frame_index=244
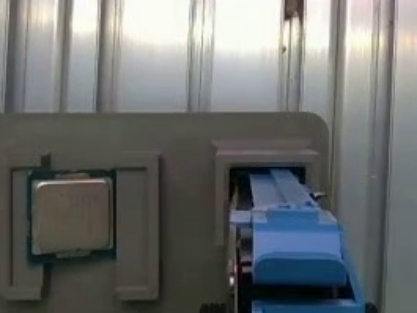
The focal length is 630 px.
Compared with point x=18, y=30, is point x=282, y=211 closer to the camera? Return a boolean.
true

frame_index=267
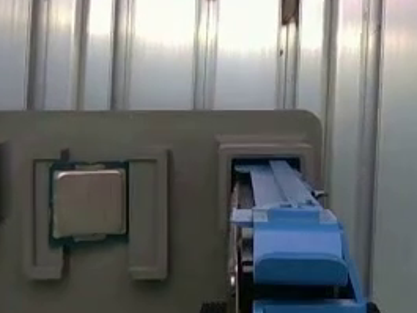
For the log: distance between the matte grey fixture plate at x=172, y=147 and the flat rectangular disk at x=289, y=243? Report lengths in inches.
6.7

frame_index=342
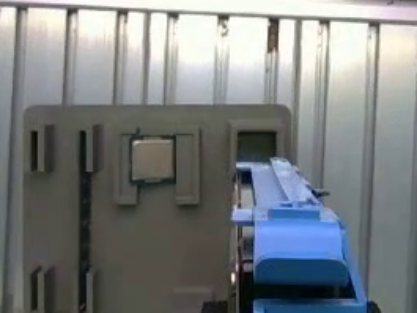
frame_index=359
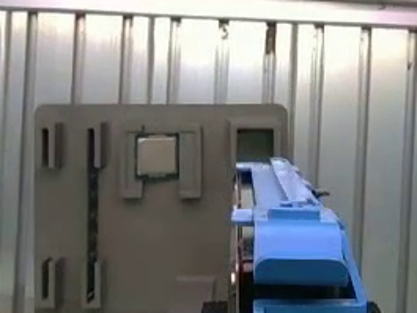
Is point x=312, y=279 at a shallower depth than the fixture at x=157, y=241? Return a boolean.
true

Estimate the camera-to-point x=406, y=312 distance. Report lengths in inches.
20.9

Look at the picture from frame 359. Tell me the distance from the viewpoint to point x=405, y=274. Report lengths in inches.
20.8

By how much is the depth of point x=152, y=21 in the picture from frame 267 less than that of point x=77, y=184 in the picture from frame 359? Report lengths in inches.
8.8

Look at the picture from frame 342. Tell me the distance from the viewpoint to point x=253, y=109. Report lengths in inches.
19.1

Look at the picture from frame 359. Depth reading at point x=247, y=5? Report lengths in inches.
20.3

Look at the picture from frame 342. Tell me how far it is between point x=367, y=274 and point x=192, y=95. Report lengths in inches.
7.8

